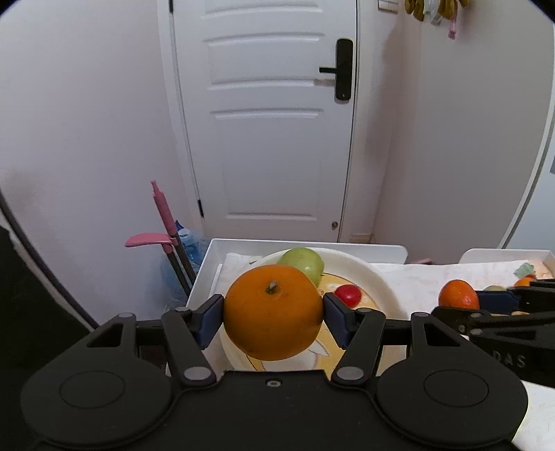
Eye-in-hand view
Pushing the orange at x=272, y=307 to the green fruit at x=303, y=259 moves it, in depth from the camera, farther
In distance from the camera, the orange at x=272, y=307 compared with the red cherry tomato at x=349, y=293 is closer.
